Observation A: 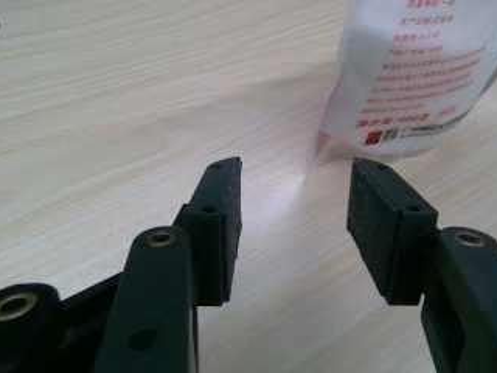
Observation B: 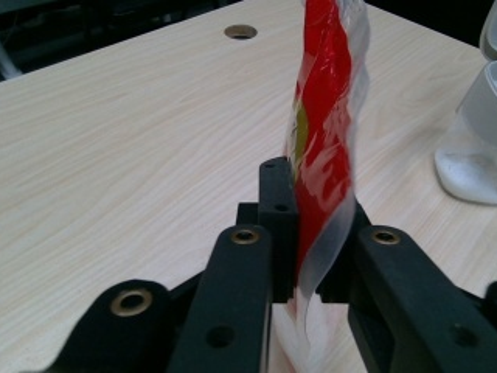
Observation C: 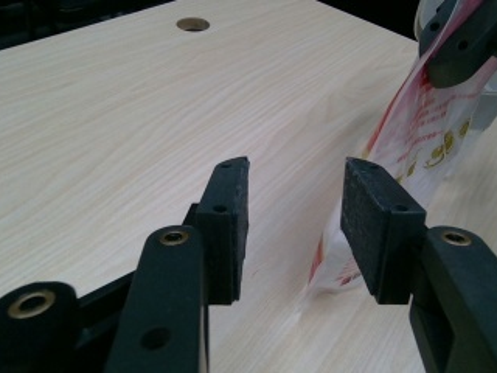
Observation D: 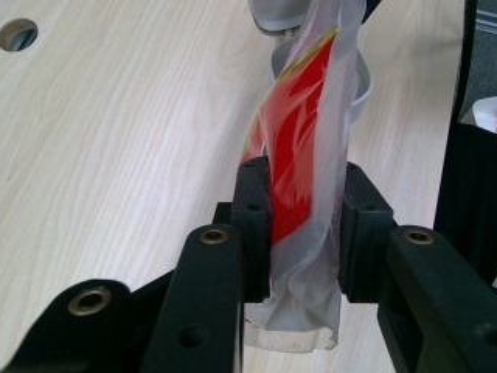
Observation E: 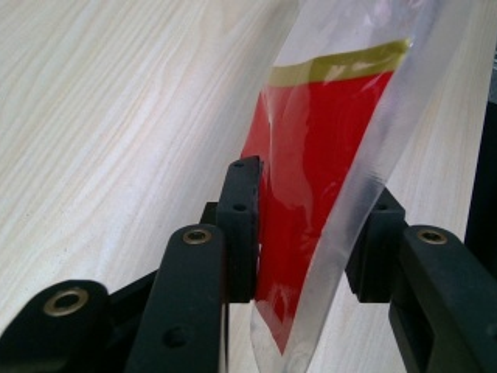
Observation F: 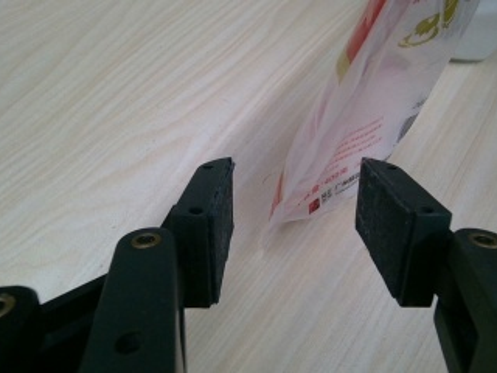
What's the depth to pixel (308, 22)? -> 0.28 m
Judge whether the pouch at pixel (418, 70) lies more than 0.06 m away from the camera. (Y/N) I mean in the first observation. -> Y
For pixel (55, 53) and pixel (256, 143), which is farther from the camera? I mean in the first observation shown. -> pixel (55, 53)
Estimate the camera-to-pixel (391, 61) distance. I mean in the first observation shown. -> 0.12 m
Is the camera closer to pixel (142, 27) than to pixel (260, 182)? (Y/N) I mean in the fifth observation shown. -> N
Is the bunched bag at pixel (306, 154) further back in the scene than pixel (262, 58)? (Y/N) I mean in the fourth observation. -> N
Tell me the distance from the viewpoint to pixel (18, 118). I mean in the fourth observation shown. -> 0.39 m
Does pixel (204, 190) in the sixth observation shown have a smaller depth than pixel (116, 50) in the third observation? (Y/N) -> Y
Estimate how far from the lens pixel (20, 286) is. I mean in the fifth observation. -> 0.22 m
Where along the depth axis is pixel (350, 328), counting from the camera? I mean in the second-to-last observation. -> 0.21 m
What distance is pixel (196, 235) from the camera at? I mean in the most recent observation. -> 0.08 m
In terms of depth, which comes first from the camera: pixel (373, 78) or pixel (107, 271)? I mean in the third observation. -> pixel (107, 271)
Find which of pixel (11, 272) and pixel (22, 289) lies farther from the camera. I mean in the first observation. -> pixel (11, 272)
